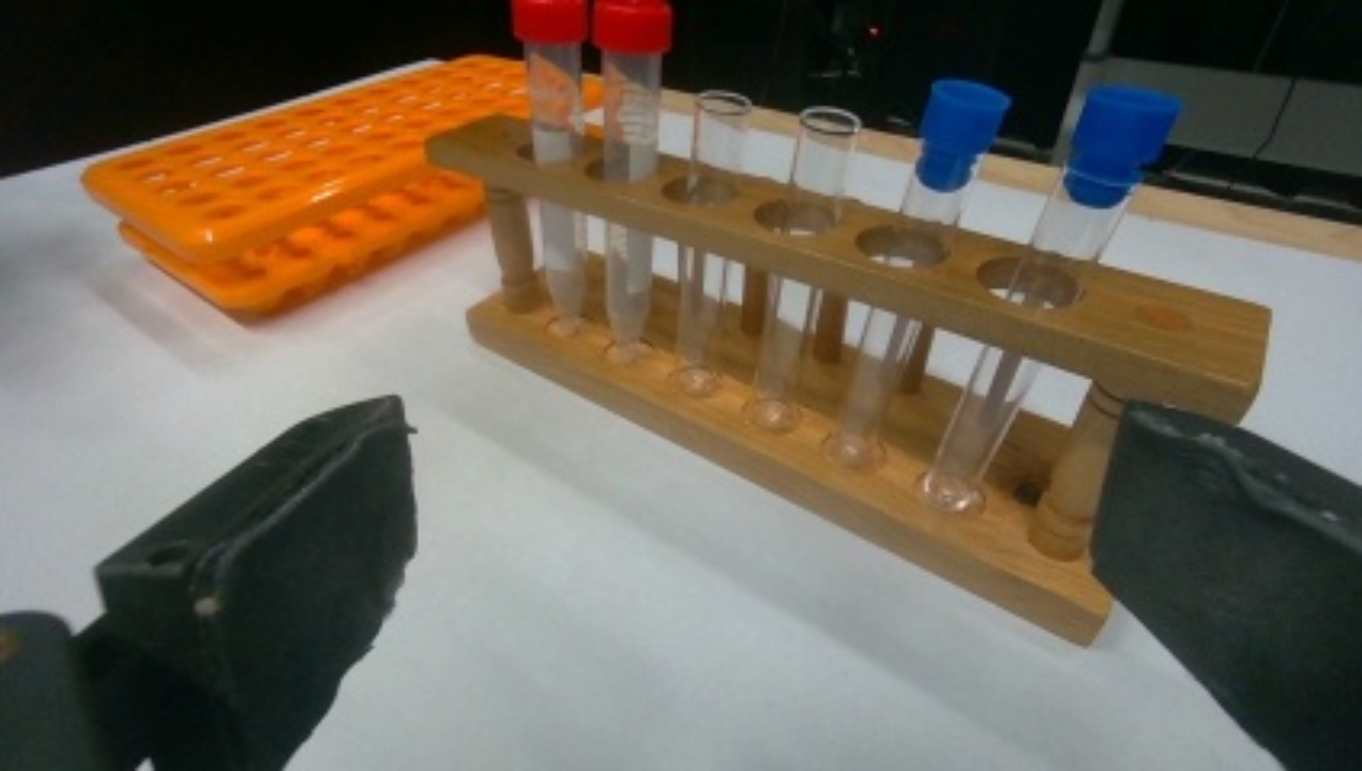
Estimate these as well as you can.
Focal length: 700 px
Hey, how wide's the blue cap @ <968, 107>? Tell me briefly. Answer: My estimate is 1.5 cm.
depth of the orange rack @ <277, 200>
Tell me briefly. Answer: Its depth is about 29.3 cm.
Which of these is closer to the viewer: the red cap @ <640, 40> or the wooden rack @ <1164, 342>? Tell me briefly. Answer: It's the wooden rack.
